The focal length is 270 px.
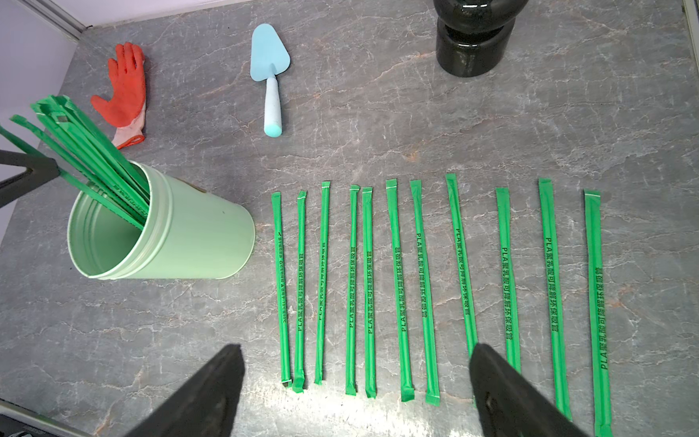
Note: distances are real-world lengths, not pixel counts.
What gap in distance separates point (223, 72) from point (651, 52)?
2.001 ft

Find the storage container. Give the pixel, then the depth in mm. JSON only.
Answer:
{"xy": [202, 234], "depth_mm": 308}

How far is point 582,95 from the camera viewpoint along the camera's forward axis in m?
0.310

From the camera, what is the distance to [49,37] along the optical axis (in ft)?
1.956

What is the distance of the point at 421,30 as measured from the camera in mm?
386

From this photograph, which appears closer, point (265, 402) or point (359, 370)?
point (359, 370)

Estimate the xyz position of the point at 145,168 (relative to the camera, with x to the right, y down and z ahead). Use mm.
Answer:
(-197, -46, 259)

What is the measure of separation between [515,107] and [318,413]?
1.379 ft

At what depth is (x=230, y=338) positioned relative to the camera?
365 millimetres

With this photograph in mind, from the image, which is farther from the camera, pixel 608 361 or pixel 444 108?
pixel 444 108

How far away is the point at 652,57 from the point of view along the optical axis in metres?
0.298

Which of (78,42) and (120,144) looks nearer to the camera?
(120,144)

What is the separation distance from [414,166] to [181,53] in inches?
19.87

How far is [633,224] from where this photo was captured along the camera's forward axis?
0.897 feet

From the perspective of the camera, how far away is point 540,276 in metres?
0.286

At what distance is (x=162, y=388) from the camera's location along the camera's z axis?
376mm

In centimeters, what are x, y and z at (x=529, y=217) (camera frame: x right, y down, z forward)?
(20.6, -0.2, 30.0)

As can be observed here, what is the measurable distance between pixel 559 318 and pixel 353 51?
1.385ft
